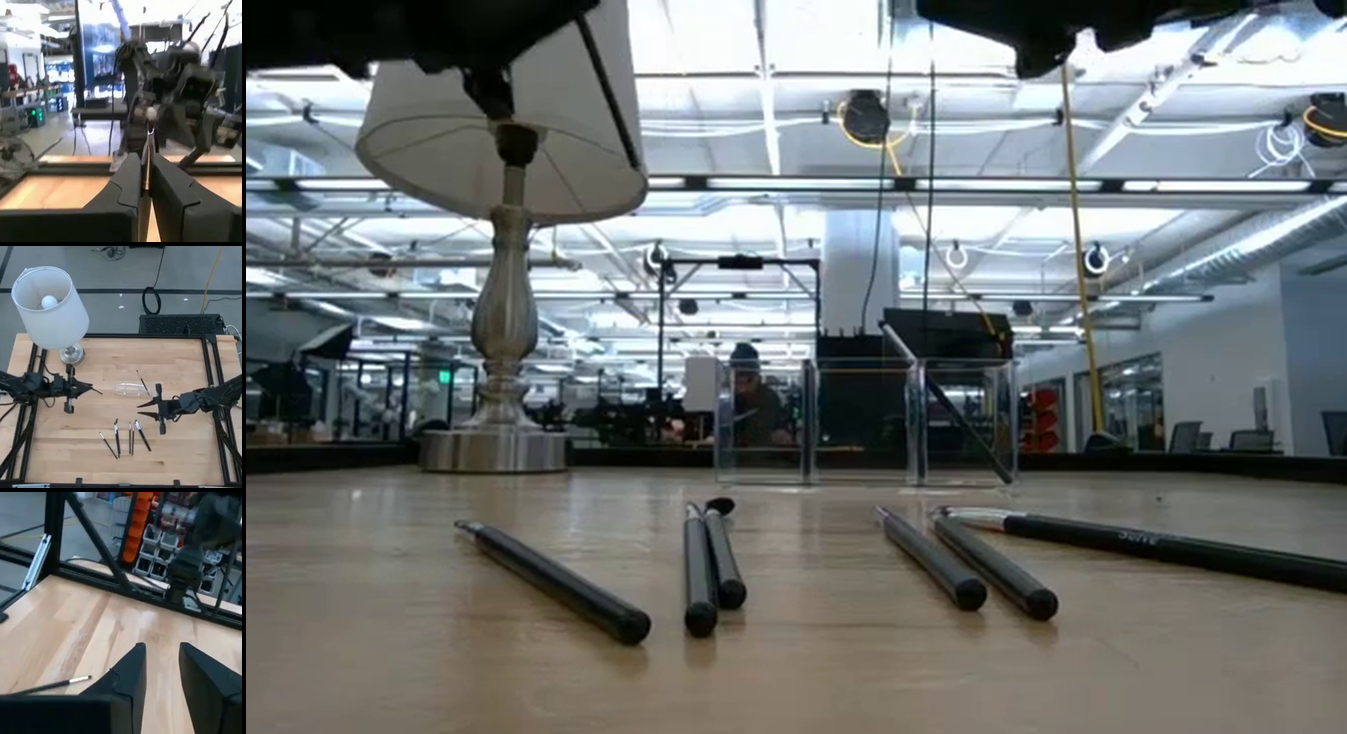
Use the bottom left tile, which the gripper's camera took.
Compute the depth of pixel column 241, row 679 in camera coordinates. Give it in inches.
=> Roughly 2.5 in.
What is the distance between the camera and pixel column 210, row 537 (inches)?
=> The camera is 11.2 in from pixel column 210, row 537.
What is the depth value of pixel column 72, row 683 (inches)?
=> Pixel column 72, row 683 sits about 13.5 in away.
